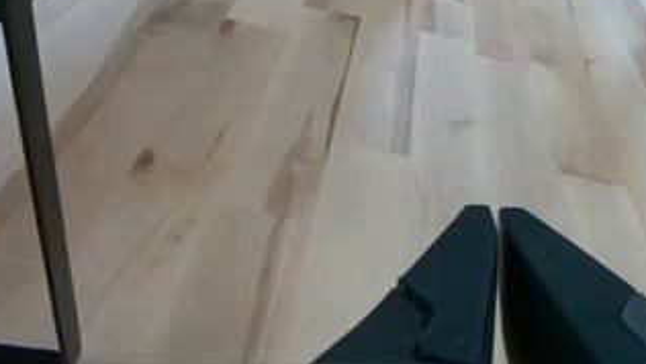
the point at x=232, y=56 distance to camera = 443 mm
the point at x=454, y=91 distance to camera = 456 mm
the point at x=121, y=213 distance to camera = 324 mm
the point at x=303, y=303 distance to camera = 298 mm
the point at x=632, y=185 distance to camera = 402 mm
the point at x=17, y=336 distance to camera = 270 mm
